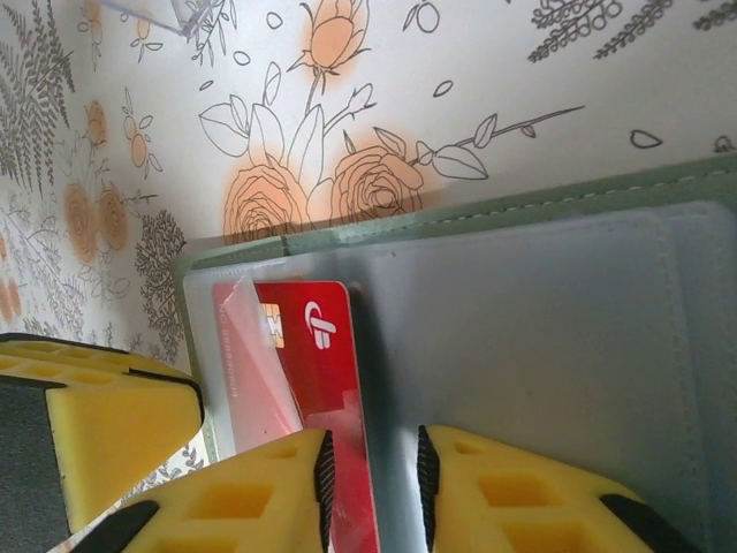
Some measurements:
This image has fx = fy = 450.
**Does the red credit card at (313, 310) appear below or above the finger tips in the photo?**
above

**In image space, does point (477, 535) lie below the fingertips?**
yes

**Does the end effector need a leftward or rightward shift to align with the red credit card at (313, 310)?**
left

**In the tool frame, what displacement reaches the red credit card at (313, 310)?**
left by 1.4 cm, then up by 2.4 cm, then forward by 1.6 cm

